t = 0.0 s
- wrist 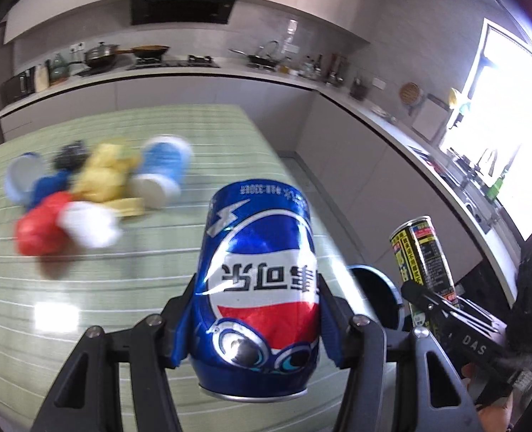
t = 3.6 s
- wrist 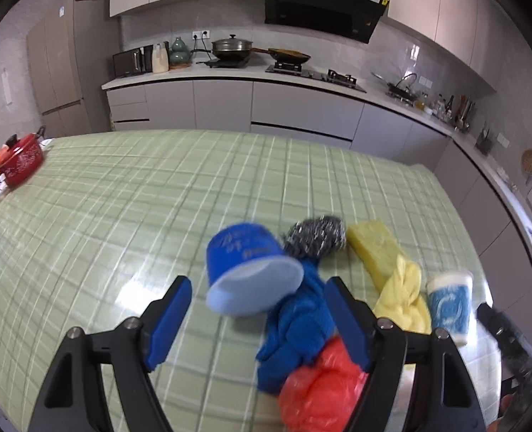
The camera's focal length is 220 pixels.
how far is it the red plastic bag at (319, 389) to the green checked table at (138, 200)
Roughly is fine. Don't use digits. Thirty-two centimetres
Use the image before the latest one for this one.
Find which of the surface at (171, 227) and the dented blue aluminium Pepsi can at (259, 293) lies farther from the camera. The surface at (171, 227)
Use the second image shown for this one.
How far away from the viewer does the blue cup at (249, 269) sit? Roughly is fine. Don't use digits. Fifteen centimetres
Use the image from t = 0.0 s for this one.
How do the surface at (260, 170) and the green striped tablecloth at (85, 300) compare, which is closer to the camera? The green striped tablecloth at (85, 300)
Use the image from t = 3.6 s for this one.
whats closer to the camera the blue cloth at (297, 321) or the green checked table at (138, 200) The blue cloth
